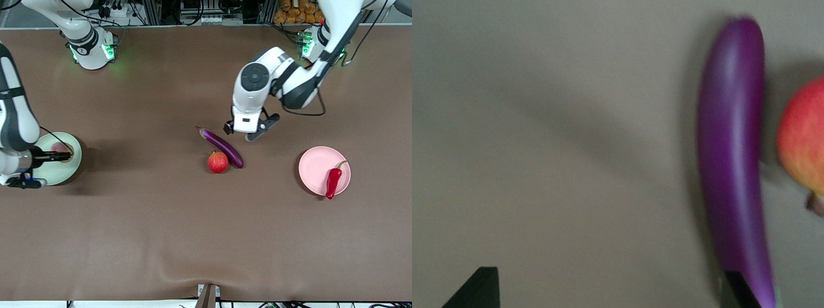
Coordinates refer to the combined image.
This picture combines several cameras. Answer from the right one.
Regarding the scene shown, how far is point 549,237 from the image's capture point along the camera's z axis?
0.29 m

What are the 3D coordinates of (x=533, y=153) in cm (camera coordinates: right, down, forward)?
(-6.1, 0.0, 27.9)

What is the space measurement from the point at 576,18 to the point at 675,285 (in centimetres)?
20.9

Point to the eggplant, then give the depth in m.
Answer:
[735, 156], 0.218 m

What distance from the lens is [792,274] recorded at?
27.5 centimetres

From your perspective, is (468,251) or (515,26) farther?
(468,251)

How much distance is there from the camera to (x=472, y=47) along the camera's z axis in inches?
10.47

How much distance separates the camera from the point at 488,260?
1.010ft

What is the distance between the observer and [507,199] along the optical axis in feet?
0.96

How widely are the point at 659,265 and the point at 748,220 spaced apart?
89 millimetres

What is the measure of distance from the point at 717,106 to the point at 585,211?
0.13 meters

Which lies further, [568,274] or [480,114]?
[568,274]

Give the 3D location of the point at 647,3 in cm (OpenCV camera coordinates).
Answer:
(1.9, -9.8, 24.3)

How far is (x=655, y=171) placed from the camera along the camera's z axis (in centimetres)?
27.0

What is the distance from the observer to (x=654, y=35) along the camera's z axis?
247mm

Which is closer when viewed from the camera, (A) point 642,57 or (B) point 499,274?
(A) point 642,57

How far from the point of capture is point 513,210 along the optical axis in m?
0.29

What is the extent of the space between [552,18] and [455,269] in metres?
0.21
